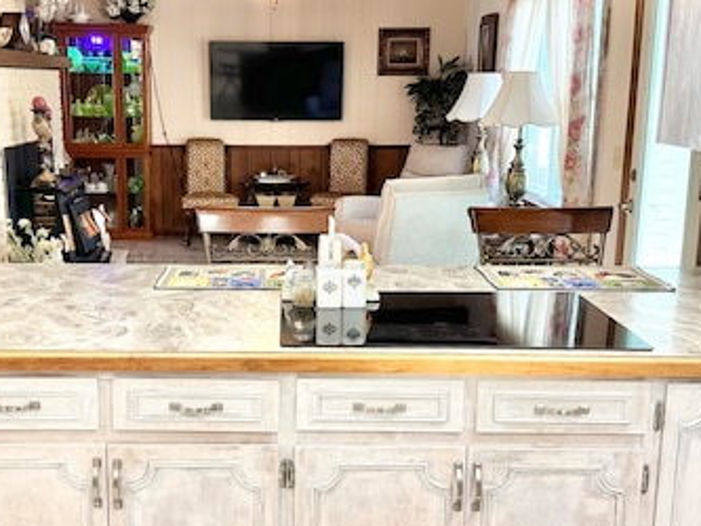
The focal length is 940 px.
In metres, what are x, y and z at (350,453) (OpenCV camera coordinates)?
(0.00, 0.41, 1.99)

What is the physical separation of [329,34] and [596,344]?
7243 millimetres

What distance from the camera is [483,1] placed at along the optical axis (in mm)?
8426

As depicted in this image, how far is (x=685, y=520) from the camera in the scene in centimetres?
206

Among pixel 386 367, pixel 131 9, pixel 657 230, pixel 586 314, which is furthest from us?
pixel 131 9

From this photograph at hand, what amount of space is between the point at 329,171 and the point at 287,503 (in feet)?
23.4

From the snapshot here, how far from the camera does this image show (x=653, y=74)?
444 cm

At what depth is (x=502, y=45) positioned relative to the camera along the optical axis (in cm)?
746

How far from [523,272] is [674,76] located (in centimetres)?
68

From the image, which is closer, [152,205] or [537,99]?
[537,99]

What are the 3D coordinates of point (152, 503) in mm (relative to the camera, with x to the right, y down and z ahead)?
(-427, 520, 1980)

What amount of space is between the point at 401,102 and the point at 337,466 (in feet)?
24.0

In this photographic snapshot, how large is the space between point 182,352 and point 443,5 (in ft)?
25.0

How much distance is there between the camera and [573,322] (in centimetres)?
223

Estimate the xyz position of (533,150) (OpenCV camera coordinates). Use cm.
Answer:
(129, -80, 681)

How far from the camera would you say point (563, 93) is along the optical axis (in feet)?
19.0

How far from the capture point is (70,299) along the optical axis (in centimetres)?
233

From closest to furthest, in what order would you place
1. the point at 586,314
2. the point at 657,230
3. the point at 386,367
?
1. the point at 386,367
2. the point at 586,314
3. the point at 657,230

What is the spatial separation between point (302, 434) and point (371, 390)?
18cm

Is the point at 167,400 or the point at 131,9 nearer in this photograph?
the point at 167,400

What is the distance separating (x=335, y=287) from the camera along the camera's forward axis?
218 cm

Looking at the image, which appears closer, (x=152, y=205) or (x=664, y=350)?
(x=664, y=350)

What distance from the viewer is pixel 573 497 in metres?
2.04
